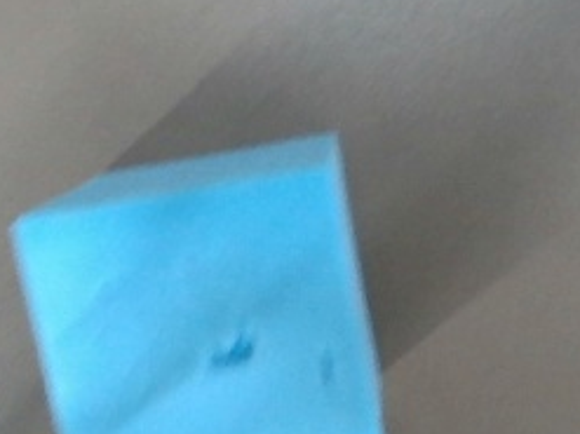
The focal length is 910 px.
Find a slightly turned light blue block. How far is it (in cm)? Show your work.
Location: (193, 289)
Edges: (43, 370), (364, 311)
Size in the image = √((364 − 43)² + (370 − 311)²) = 326 px
True size ≈ 6.2 cm
Distance from the camera = focal length × true size ÷ size in the image = 910 × 6.2 ÷ 326 = 17.3 cm
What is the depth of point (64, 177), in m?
0.224
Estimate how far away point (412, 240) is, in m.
0.219
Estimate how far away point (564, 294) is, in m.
0.217
